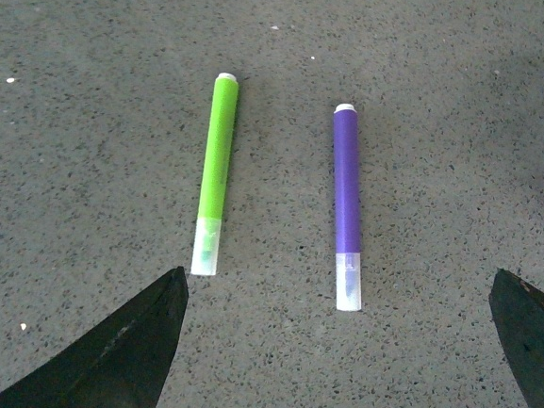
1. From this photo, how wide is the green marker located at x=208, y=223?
15 millimeters
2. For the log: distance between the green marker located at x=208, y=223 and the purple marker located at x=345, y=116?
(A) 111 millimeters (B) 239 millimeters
(A)
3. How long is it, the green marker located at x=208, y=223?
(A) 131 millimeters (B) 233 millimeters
(A)
